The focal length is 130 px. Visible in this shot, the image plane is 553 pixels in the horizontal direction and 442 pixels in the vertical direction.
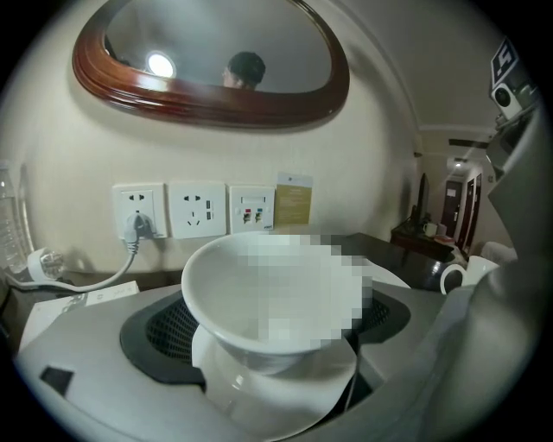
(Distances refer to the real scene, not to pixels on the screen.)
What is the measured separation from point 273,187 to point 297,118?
15.1 cm

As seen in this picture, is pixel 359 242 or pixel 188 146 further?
pixel 359 242

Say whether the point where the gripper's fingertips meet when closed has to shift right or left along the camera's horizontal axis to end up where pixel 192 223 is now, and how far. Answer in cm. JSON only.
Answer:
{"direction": "left", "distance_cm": 13.7}

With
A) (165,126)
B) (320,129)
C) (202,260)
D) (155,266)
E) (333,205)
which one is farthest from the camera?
(333,205)

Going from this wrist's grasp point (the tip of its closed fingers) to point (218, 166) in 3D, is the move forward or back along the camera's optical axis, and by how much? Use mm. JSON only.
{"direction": "forward", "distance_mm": 87}

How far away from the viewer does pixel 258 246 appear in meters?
0.105

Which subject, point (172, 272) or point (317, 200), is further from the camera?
point (317, 200)

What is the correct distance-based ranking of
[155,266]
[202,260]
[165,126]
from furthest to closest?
[155,266] > [165,126] > [202,260]

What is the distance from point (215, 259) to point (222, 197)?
14.3 centimetres

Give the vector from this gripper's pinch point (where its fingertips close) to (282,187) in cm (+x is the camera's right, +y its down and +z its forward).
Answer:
(1.0, -11.7, 15.4)

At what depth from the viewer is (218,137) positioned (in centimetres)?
18.5

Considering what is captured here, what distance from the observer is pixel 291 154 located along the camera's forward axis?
25.9 cm

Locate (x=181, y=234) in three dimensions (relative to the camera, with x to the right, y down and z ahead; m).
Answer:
(-0.146, 0.025, 0.184)

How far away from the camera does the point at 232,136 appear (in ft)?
0.644

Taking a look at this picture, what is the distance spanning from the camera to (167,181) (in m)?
0.162

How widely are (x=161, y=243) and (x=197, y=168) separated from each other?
0.136 meters

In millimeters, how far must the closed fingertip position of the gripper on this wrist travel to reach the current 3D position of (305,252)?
32

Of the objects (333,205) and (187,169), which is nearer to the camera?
(187,169)

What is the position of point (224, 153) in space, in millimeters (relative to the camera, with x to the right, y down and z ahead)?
(-81, -109, 196)

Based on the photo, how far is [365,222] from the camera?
0.502 m

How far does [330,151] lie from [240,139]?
0.242 m

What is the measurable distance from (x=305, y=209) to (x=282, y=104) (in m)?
0.231

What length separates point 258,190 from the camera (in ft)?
0.772

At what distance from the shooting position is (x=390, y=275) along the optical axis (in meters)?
0.167

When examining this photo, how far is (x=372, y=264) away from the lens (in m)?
0.204

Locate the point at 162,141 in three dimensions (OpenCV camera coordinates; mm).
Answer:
(-169, -118, 144)

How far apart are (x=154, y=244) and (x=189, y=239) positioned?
0.062 metres
